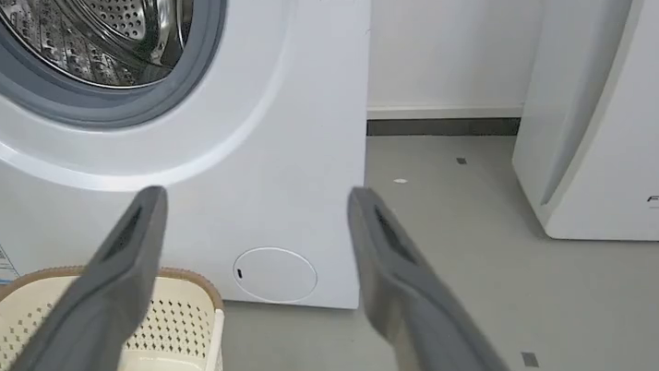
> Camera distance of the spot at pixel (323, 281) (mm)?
614
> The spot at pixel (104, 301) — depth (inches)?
3
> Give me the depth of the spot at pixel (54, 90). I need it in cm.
50
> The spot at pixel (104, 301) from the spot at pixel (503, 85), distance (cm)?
101
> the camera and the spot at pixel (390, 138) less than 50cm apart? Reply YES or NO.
NO
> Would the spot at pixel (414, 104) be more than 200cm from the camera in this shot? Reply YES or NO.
NO
